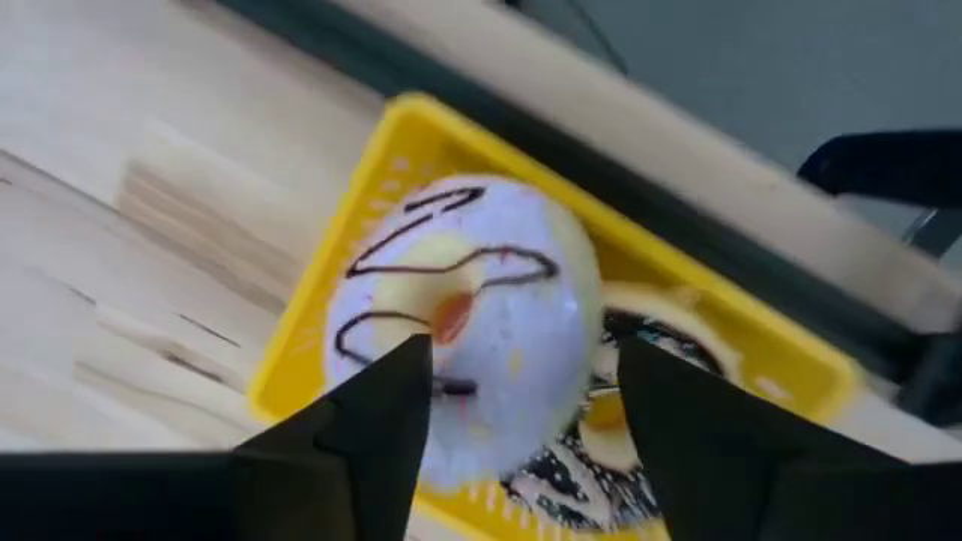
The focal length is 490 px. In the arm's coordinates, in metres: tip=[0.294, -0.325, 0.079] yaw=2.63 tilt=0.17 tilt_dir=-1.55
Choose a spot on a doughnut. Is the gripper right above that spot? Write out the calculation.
Doughnut: pixel (472, 271)
Going straight down, the gripper lands at: (528, 356)
Gap right in the image: about -0.014 m
Gap up in the image: about 0.017 m
Image right, in the arm's axes = (cos(yaw), sin(yaw)) = (cos(2.63), sin(2.63)) = (-0.872, 0.490)
Image up, in the arm's axes = (-sin(yaw), cos(yaw)) = (-0.490, -0.872)
Move = gap right * image right + gap up * image up = -0.014 * (-0.872, 0.490) + 0.017 * (-0.490, -0.872) = (0.004, -0.022) m
Goal = tip + move = (0.294, -0.325) + (0.004, -0.022) = (0.298, -0.347) m
Length of the move = sqrt(0.004^2 + (-0.022)^2) = 0.022 m
Lined up (within 0.02 m)? 0.022 >= 0.02, so no
